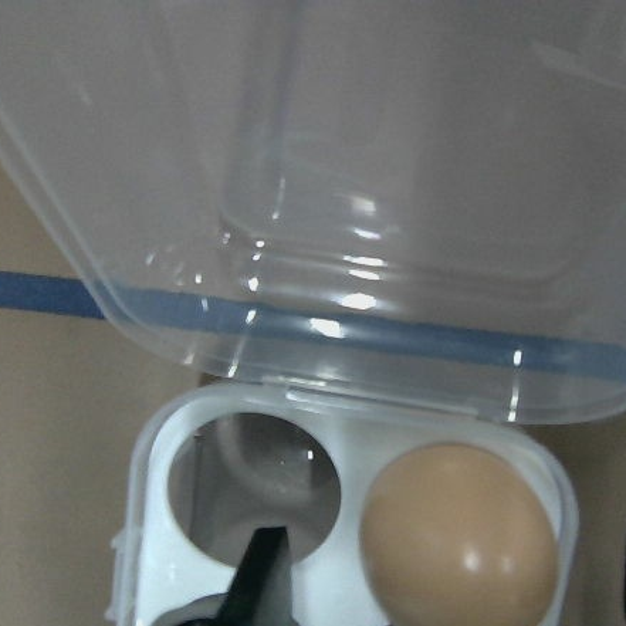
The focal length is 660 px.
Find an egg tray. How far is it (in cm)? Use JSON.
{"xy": [165, 574], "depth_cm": 15.6}
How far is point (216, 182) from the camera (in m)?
0.172
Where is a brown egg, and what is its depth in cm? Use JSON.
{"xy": [454, 535], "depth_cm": 13.1}
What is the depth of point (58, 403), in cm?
18.3
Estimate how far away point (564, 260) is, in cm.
17.3
